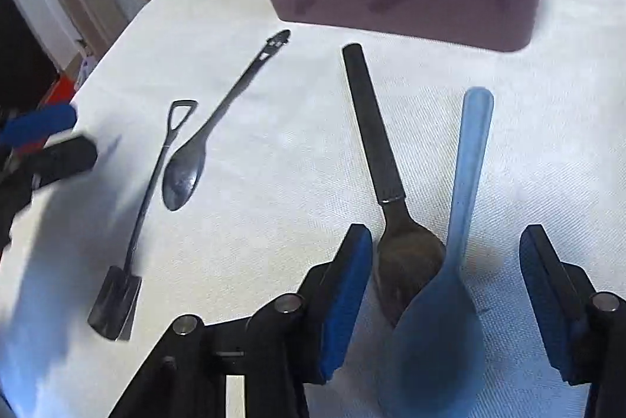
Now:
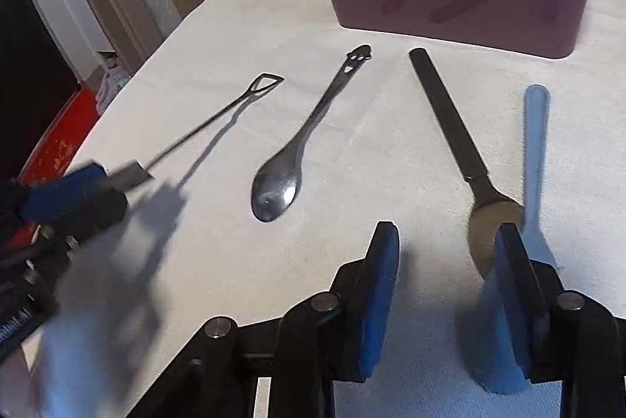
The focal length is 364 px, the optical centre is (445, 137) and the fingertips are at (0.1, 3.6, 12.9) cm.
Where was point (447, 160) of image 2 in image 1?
[365, 178]
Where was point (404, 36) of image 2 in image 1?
[341, 29]
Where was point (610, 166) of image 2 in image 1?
[560, 187]
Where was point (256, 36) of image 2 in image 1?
[199, 34]
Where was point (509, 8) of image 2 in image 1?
out of view
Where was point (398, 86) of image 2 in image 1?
[325, 89]
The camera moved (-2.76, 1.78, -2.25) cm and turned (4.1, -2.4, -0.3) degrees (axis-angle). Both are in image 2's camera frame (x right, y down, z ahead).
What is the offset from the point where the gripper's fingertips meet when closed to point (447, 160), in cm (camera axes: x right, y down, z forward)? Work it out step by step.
In image 1: (365, 178)
Lens distortion: small
With the camera's turn undone = (365, 178) rotated by (-4.1, 2.4, 0.3) degrees = (380, 204)
Shift in x = 380 - 447 = -67 px
Pixels from centre = 380 - 445 = -65 px
Depth = (focal length * move right - pixels from centre * move ahead) / shift = (364 * (-2.76) - (-65) * (-2.25)) / (-67) = (-1004.64 - 146.25) / (-67) = -1150.89 / (-67) = 17.2 cm
Right of the camera = (x - centre x) * depth / focal length = (447 - 445) * 17.2 / 364 = 0.1 cm
Down from the camera = (y - centre y) * depth / focal length = (160 - 137) * 17.2 / 364 = 1.1 cm
Offset = (right, down, depth) - fingertips = (0.1, 1.1, 17.2) - (0.1, 3.6, 12.9) = (0.0, -2.5, 4.3) cm
Is that point where the fingertips would close? no
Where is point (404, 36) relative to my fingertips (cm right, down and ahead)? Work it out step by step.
In image 1: (341, 29)
Lens distortion: too large to triangulate
Depth: about 24.9 cm
Right of the camera: about -2.9 cm
Down from the camera: about -7.2 cm
Offset = (right, down, depth) - fingertips = (-2.9, -7.2, 24.9) - (0.1, 3.6, 12.9) = (-3.0, -10.8, 12.0) cm
Is that point where the fingertips would close? no
